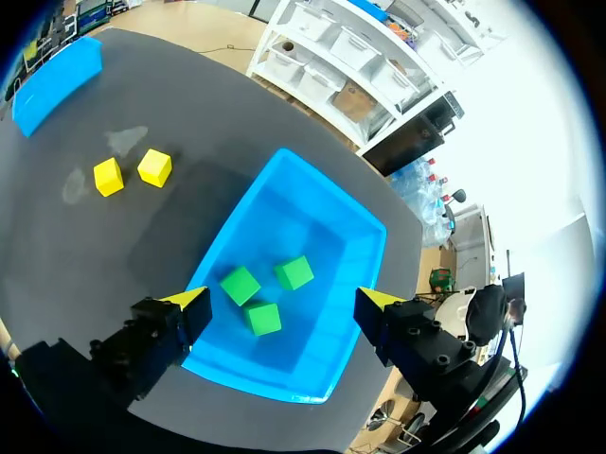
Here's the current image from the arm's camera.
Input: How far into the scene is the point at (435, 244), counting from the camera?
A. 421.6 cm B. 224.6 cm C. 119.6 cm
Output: C. 119.6 cm
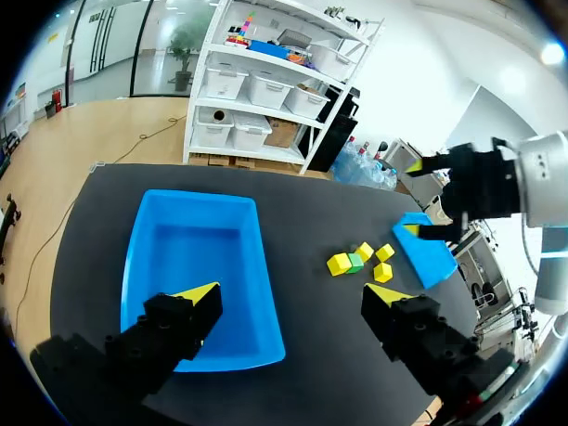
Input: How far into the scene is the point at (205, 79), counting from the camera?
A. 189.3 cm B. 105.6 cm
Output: B. 105.6 cm
